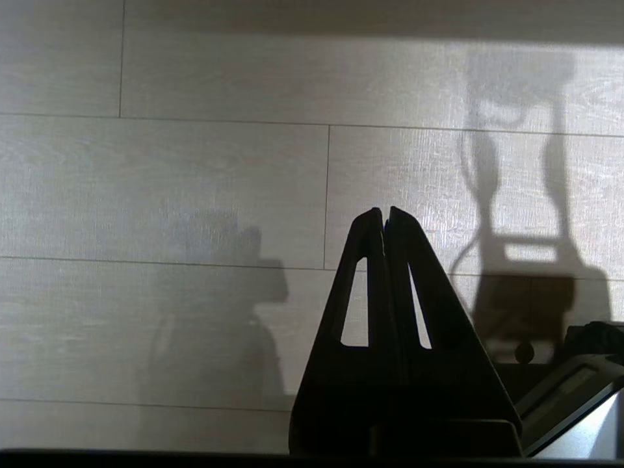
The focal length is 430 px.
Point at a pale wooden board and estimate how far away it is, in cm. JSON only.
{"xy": [58, 187], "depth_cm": 57.4}
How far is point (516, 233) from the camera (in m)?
0.57
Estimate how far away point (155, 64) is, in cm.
56.9
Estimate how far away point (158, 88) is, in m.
0.57
